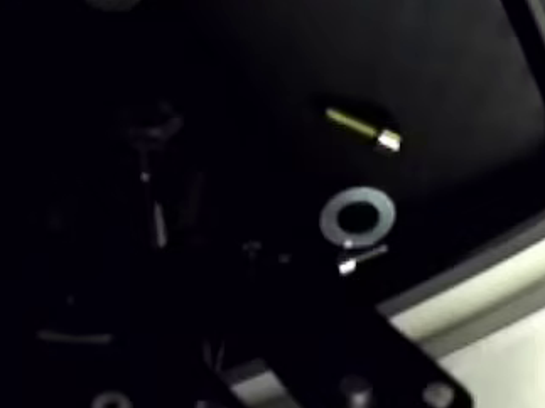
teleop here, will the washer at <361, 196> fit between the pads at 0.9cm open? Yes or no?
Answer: no
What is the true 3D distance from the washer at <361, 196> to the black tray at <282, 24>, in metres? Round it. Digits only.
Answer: 0.06
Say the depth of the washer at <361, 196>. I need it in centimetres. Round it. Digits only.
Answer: 19
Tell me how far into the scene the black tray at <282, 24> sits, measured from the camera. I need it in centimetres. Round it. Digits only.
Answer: 17
